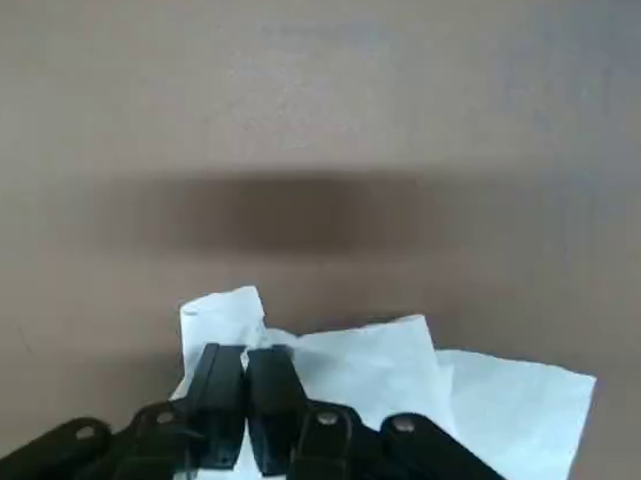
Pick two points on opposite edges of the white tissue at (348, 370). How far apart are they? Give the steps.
Physical size ~ 15.5 cm
Endpoints: (182, 323), (579, 436)
Apparent size = sqrt((579 - 182)**2 + (436 - 323)**2) = 413 px
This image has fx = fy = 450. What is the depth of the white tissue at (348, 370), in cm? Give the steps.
Distance = focal length * physical size / apparent size = 450 * 15.5 / 413 = 16.9 cm
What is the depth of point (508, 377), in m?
0.163
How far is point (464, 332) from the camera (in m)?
0.163
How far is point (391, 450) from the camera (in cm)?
9.4
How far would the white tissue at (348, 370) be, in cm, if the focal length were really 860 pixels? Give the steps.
Distance = focal length * physical size / apparent size = 860 * 15.5 / 413 = 32.3 cm
